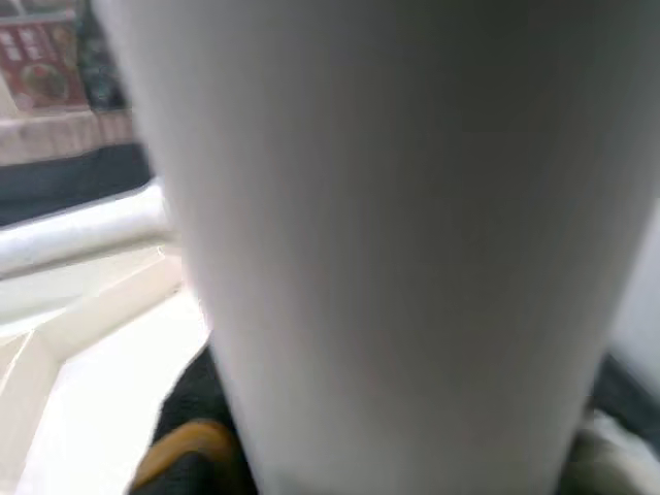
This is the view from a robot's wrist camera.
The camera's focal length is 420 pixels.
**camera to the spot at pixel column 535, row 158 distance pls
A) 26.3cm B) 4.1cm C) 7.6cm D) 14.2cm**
B

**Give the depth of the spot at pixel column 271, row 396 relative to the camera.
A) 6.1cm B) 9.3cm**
A

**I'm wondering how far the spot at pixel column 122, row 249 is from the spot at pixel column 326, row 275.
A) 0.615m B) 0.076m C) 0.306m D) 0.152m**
C

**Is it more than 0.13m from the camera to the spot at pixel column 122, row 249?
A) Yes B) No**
A

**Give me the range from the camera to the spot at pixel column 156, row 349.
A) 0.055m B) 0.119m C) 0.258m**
C

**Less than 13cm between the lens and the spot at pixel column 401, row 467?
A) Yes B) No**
A

